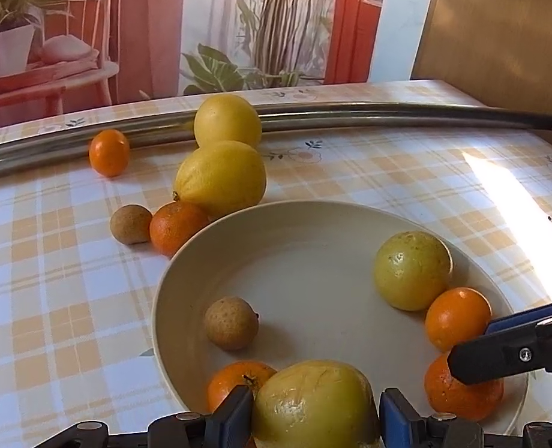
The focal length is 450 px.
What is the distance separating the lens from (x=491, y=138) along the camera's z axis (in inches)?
20.44

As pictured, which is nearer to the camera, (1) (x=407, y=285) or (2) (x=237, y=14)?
(1) (x=407, y=285)

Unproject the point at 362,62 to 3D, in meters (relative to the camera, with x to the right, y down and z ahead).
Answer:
(0.171, -0.337, 0.876)

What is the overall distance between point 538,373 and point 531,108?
615mm

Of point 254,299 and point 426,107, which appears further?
point 426,107

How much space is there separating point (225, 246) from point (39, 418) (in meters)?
0.142

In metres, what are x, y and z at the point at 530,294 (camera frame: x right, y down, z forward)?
(0.184, 0.046, 0.285)

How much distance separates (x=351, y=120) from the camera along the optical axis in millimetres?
462

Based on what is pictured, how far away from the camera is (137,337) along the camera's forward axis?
227 mm

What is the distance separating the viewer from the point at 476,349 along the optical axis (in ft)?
0.498

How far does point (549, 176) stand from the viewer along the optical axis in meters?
0.459

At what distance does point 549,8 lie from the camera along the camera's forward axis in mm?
586

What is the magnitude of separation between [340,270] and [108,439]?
20.6cm

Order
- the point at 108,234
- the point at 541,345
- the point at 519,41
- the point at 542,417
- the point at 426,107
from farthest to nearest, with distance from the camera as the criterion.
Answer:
the point at 519,41 > the point at 426,107 > the point at 108,234 > the point at 542,417 > the point at 541,345

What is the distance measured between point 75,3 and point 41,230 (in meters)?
0.534

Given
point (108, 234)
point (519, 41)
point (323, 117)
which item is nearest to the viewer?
point (108, 234)

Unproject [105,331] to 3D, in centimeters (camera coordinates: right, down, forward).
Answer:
(-9.3, 5.6, 22.7)

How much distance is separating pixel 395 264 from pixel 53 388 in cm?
19.3

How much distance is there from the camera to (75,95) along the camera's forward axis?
0.726 m

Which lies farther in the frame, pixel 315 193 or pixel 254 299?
pixel 315 193

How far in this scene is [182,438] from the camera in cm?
8.6

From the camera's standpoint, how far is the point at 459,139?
49.7cm

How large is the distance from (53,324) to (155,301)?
0.234 ft
